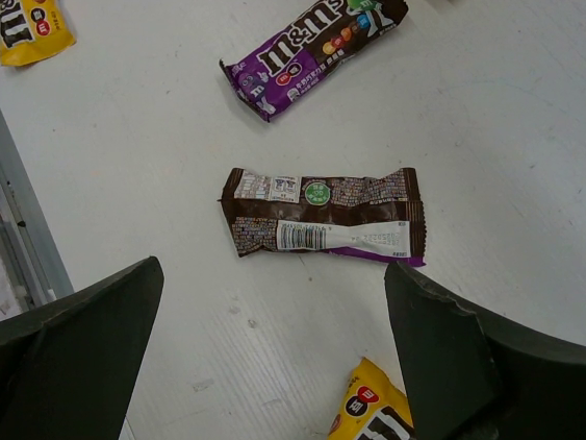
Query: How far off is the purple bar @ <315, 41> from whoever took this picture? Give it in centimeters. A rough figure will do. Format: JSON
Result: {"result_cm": 28}
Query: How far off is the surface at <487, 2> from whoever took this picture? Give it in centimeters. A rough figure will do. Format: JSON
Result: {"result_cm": 29}
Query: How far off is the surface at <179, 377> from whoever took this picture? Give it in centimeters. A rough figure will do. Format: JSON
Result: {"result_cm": 27}
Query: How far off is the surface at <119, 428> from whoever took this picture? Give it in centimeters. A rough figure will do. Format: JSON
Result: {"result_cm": 11}
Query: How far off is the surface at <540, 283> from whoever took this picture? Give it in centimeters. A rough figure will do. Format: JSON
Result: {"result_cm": 24}
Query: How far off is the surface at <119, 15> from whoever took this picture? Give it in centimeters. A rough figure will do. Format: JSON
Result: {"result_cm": 35}
